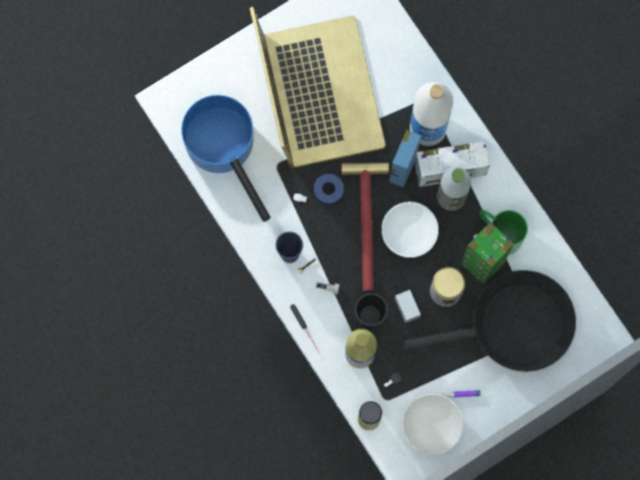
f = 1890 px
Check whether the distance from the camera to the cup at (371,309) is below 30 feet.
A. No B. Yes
B

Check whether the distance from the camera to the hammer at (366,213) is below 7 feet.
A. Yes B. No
B

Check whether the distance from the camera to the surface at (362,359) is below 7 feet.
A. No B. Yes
A

